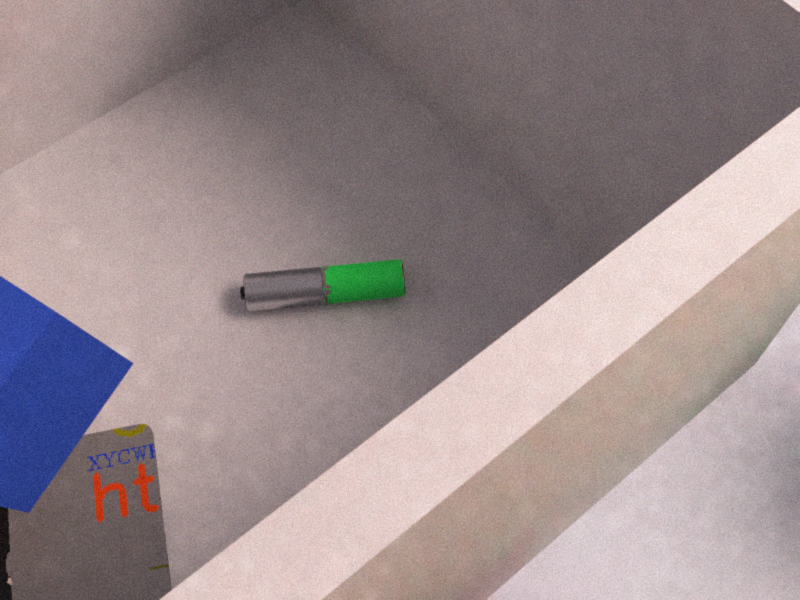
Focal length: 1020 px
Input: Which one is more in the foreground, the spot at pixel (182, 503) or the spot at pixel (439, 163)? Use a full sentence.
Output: Of the spot at pixel (182, 503) and the spot at pixel (439, 163), the camera is closer to the spot at pixel (182, 503).
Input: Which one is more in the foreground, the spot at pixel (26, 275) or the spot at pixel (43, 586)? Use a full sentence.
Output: Of the spot at pixel (26, 275) and the spot at pixel (43, 586), the camera is closer to the spot at pixel (43, 586).
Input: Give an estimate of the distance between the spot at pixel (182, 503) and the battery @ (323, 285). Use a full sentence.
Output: The spot at pixel (182, 503) and the battery @ (323, 285) are 68 mm apart.
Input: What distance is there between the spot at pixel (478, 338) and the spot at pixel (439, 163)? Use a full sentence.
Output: The spot at pixel (478, 338) and the spot at pixel (439, 163) are 61 mm apart.
